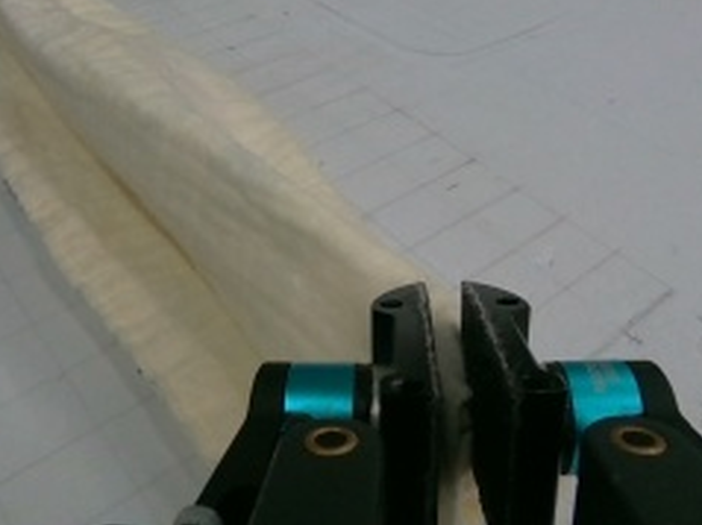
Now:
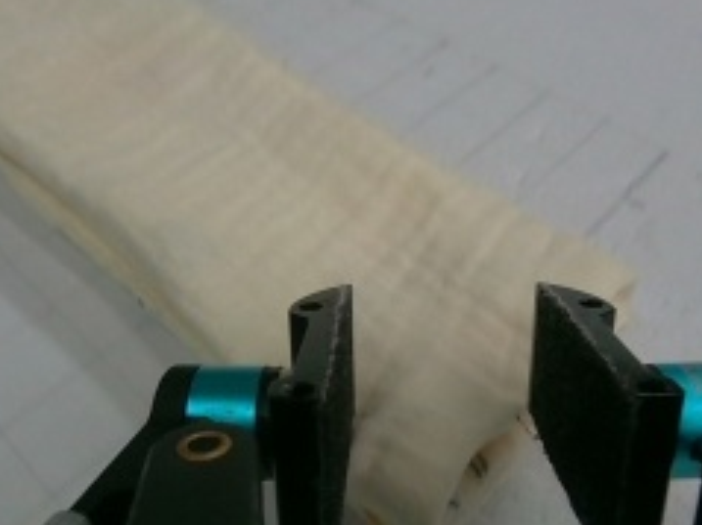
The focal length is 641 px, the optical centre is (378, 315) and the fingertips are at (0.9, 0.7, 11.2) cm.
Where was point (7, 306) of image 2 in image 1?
[23, 366]
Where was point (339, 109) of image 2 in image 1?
[360, 215]
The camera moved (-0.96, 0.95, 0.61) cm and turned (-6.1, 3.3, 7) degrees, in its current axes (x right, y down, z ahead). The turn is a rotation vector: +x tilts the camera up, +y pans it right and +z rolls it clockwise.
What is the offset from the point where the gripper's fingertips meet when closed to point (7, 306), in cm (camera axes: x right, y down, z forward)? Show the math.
In image 1: (23, 366)
Lens distortion: small
Corrected for the turn = (23, 366) rotated by (6.1, -3.3, -7) degrees = (-19, 345)
Shift in y = 345 - 306 = 39 px
Pixels from centre = 345 - 315 = 30 px
Depth = (focal length * move down - pixels from centre * move ahead) / shift = (641 * 0.95 - 30 * 0.61) / 39 = (608.95 - 18.3) / 39 = 590.65 / 39 = 15.1 cm
Right of the camera = (x - centre x) * depth / focal length = (7 - 378) * 15.1 / 641 = -8.7 cm
Down from the camera = (y - centre y) * depth / focal length = (306 - 315) * 15.1 / 641 = -0.2 cm
Offset = (right, down, depth) - fingertips = (-8.7, -0.2, 15.1) - (0.9, 0.7, 11.2) = (-9.6, -0.9, 3.9) cm
Would the fingertips close on that exact spot? no
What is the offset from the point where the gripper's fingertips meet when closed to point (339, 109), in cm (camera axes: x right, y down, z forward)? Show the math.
In image 1: (360, 215)
Lens distortion: small
Corrected for the turn = (360, 215) rotated by (6.1, -3.3, -7) degrees = (306, 149)
Shift in y = 149 - 109 = 40 px
Pixels from centre = 149 - 315 = -166 px
Depth = (focal length * move down - pixels from centre * move ahead) / shift = (641 * 0.95 - (-166) * 0.61) / 40 = (608.95 - (-101.26)) / 40 = 710.21 / 40 = 17.8 cm
Right of the camera = (x - centre x) * depth / focal length = (339 - 378) * 17.8 / 641 = -1.1 cm
Down from the camera = (y - centre y) * depth / focal length = (109 - 315) * 17.8 / 641 = -5.7 cm
Offset = (right, down, depth) - fingertips = (-1.1, -5.7, 17.8) - (0.9, 0.7, 11.2) = (-2.0, -6.4, 6.6) cm
Would the fingertips close on that exact spot? no
